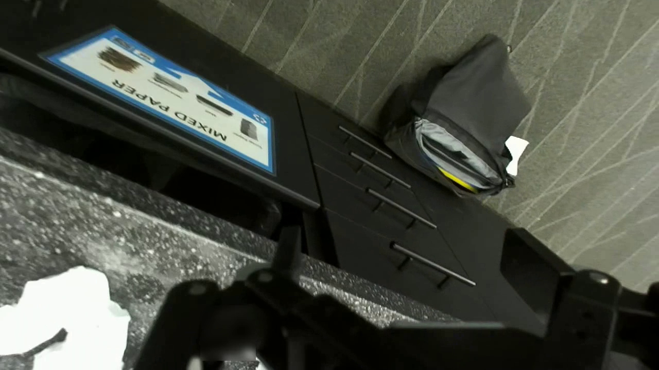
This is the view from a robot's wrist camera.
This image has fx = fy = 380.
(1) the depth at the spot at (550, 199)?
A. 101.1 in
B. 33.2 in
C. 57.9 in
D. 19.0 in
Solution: C. 57.9 in
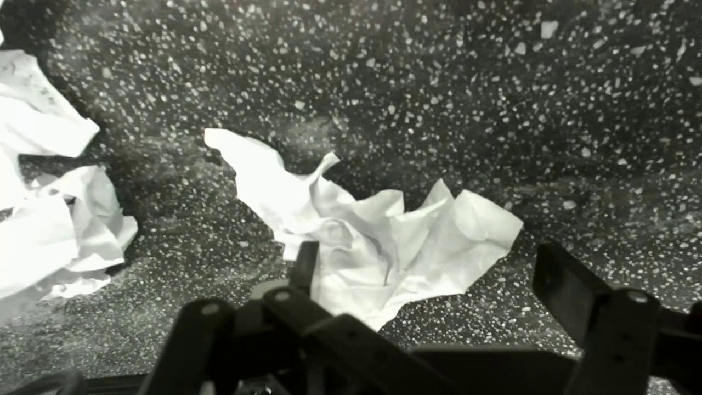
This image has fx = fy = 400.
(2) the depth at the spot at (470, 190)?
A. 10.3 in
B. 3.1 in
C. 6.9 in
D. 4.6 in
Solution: C. 6.9 in
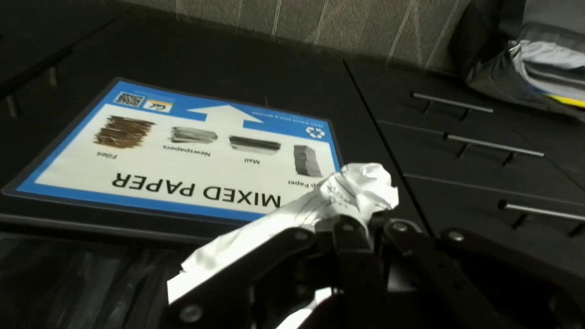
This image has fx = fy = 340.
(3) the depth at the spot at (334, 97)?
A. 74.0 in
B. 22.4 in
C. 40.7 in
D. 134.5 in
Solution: B. 22.4 in
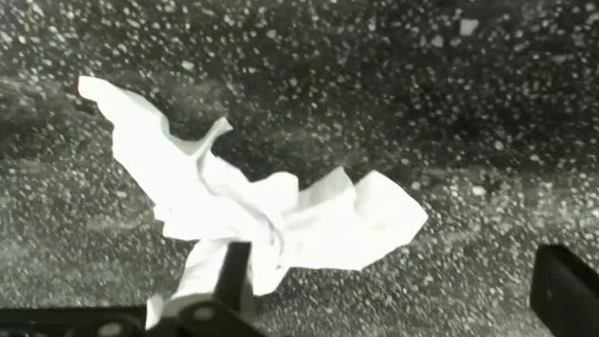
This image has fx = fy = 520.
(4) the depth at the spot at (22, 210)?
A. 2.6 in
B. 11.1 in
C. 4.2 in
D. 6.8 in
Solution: B. 11.1 in
